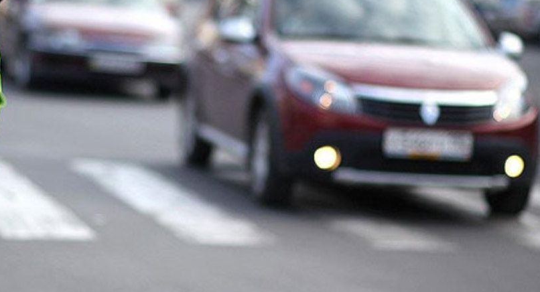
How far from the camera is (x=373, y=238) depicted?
1009cm

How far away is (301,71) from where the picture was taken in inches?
425

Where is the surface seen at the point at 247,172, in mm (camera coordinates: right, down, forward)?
(-165, 194, 12301)

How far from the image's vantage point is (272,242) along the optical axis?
381 inches

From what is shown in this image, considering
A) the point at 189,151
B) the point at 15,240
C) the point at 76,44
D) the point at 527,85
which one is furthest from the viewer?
the point at 76,44

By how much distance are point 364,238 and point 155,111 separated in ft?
31.4

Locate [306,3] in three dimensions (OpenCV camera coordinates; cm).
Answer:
(26, -102, 1195)

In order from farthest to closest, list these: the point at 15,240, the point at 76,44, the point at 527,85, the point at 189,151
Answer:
the point at 76,44
the point at 189,151
the point at 527,85
the point at 15,240

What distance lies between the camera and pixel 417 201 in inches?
481

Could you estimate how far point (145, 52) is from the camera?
2026cm

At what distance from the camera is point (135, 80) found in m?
20.3

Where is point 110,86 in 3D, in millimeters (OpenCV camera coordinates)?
(-2179, -812, 22877)

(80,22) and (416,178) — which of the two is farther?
(80,22)

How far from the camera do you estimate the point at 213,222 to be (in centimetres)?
1039

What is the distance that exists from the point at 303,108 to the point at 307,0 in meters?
1.62

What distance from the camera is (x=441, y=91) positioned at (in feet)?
34.4

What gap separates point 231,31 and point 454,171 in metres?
2.08

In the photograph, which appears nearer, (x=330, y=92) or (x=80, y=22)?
(x=330, y=92)

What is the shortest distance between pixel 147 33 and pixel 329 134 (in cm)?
1018

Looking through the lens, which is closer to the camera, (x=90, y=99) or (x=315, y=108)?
(x=315, y=108)

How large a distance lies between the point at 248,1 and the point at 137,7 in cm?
884

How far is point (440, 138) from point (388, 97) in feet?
1.35

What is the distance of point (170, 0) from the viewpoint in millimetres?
22544
